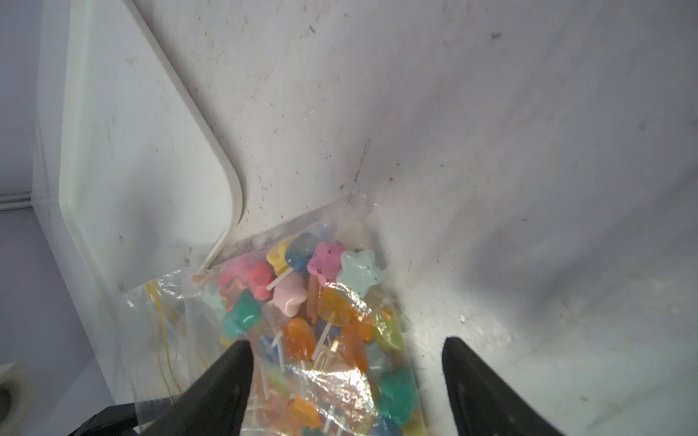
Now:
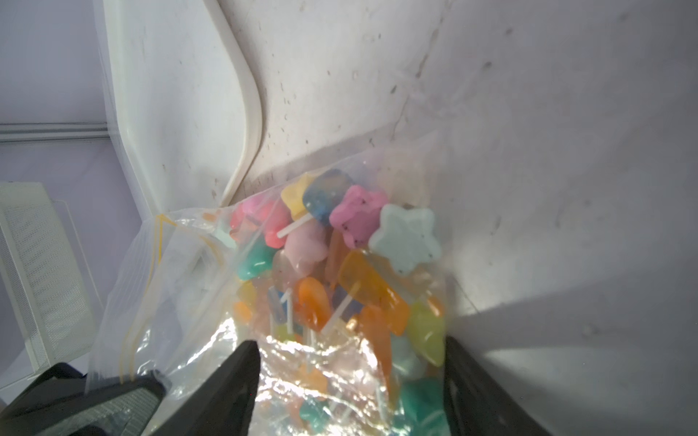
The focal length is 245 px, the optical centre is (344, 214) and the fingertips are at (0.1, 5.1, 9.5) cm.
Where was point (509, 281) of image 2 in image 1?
[422, 297]
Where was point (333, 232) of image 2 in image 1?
[310, 278]
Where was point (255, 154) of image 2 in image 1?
[235, 226]
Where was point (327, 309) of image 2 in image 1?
[312, 339]
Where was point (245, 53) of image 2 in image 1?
[227, 152]
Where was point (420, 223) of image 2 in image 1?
[366, 259]
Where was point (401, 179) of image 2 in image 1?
[349, 233]
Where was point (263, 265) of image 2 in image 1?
[251, 319]
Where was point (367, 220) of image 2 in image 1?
[333, 264]
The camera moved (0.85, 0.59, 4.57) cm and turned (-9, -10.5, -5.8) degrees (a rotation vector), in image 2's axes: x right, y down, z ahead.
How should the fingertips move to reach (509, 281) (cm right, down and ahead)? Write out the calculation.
In image 1: (422, 297)
Lens distortion: small
With the camera's turn undone = (422, 297) rotated by (9, 10.5, 5.8) degrees = (463, 270)
Parallax in x = 463 - 509 = -46 px
Pixels from centre = 463 - 344 = 119 px
Depth = (focal length * move right - pixels from centre * move ahead) / parallax = (245 * 0.85 - 119 * 4.57) / (-46) = (208.25 - 543.83) / (-46) = -335.58 / (-46) = 7.3 cm
Right of the camera = (x - centre x) * depth / focal length = (509 - 344) * 7.3 / 245 = 4.9 cm
Down from the camera = (y - centre y) * depth / focal length = (281 - 214) * 7.3 / 245 = 2.0 cm
Offset = (right, down, depth) - fingertips = (4.9, 2.0, 7.3) - (0.1, 5.1, 9.5) = (4.8, -3.1, -2.2) cm
Would closing now pinch that exact spot? no
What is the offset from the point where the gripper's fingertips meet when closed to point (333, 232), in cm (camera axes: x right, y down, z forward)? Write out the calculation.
In image 1: (310, 278)
Lens distortion: small
With the camera's turn undone = (310, 278) rotated by (9, 10.5, 5.8) degrees = (351, 236)
Parallax in x = 351 - 333 = 18 px
Pixels from centre = 351 - 344 = 7 px
Depth = (focal length * move right - pixels from centre * move ahead) / parallax = (245 * 0.85 - 7 * 4.57) / 18 = (208.25 - 31.99) / 18 = 176.26 / 18 = 9.8 cm
Right of the camera = (x - centre x) * depth / focal length = (333 - 344) * 9.8 / 245 = -0.4 cm
Down from the camera = (y - centre y) * depth / focal length = (232 - 214) * 9.8 / 245 = 0.7 cm
Offset = (right, down, depth) - fingertips = (-0.4, 0.7, 9.8) - (0.1, 5.1, 9.5) = (-0.5, -4.4, 0.3) cm
Would closing now pinch that exact spot? no
